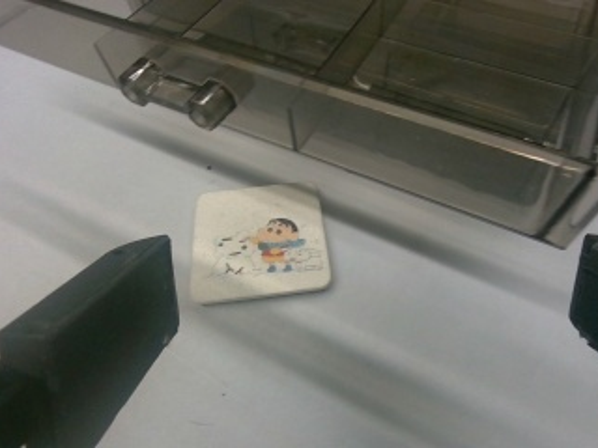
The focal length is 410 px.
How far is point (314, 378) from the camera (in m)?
0.148
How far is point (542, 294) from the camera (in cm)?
16.9
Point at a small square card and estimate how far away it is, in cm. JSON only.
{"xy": [260, 254], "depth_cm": 17.3}
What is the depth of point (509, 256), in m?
0.179
